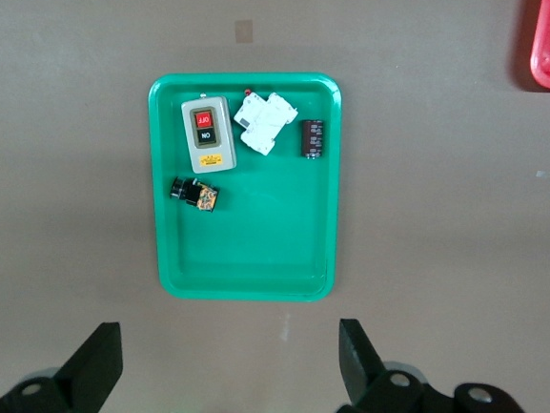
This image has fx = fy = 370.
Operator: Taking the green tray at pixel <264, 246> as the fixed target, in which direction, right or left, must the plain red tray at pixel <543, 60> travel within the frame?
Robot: Left
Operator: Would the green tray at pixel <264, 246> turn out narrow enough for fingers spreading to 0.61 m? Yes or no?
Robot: Yes
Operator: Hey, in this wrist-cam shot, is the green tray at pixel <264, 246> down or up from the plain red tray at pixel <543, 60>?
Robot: Down
